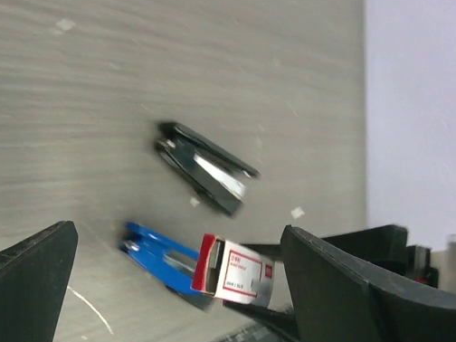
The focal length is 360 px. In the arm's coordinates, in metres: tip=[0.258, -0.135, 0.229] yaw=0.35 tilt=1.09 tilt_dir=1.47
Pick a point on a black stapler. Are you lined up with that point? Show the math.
Black stapler: at (207, 166)
Going straight down, the gripper lands at: (23, 216)
Gap right in the image ≈ 0.200 m
Gap up in the image ≈ 0.058 m
Image right, in the arm's axes = (cos(yaw), sin(yaw)) = (cos(0.35), sin(0.35)) = (0.939, 0.343)
Image up, in the arm's axes = (-sin(yaw), cos(yaw)) = (-0.343, 0.939)
Move = gap right × image right + gap up × image up = 0.200 × (0.939, 0.343) + 0.058 × (-0.343, 0.939) = (0.168, 0.123) m
New position = tip + move = (0.258, -0.135) + (0.168, 0.123) = (0.426, -0.012) m
Distance to move = √(0.168² + 0.123²) = 0.208 m
Lined up (within 0.02 m)? 0.208 ≥ 0.02, so no
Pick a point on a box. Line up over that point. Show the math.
Box: at (232, 272)
Going straight down, the gripper lands at: (23, 216)
Gap right in the image ≈ 0.089 m
Gap up in the image ≈ -0.035 m
Image right, in the arm's axes = (cos(yaw), sin(yaw)) = (cos(0.35), sin(0.35)) = (0.939, 0.343)
Image up, in the arm's axes = (-sin(yaw), cos(yaw)) = (-0.343, 0.939)
Move = gap right × image right + gap up × image up = 0.089 × (0.939, 0.343) + (-0.035) × (-0.343, 0.939) = (0.096, -0.002) m
New position = tip + move = (0.258, -0.135) + (0.096, -0.002) = (0.354, -0.137) m
Distance to move = √(0.096² + (-0.002)²) = 0.096 m
Lined up to begin with (within 0.02 m)? 0.096 ≥ 0.02, so no
